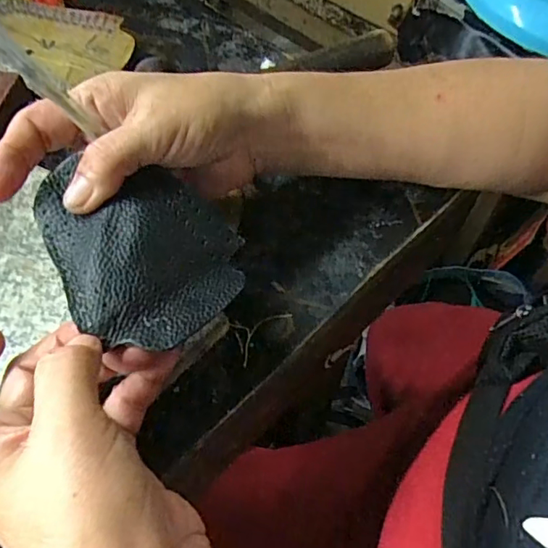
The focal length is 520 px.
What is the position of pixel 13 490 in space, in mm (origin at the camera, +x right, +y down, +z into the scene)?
(-85, 70, 169)

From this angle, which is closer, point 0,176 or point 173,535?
point 173,535

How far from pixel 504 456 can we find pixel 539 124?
0.621 ft

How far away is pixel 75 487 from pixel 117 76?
0.187 metres

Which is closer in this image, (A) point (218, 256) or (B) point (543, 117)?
(A) point (218, 256)

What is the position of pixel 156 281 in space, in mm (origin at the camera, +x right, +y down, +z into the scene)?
(-53, 3, 234)

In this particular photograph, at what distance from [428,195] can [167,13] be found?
0.280m

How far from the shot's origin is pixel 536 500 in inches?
9.32

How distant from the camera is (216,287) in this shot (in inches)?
9.51

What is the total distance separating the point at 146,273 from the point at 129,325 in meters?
0.026

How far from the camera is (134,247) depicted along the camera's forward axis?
0.235 m

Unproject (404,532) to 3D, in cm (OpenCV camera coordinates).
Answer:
(8.2, 16.2, 32.5)

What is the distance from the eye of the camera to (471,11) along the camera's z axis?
23.45 inches

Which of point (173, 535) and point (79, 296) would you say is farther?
point (79, 296)

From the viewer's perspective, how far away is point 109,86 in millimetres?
251

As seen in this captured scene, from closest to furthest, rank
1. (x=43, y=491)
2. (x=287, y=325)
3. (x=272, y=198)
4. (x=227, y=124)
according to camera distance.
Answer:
1. (x=43, y=491)
2. (x=227, y=124)
3. (x=287, y=325)
4. (x=272, y=198)

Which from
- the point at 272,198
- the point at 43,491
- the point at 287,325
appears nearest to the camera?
the point at 43,491

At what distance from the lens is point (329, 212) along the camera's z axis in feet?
1.075

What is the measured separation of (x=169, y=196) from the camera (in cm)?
25.2

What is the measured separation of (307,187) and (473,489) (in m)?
0.206

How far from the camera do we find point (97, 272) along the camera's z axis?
0.743 ft

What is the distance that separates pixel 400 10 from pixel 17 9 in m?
0.451

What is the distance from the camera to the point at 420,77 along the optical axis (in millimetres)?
297
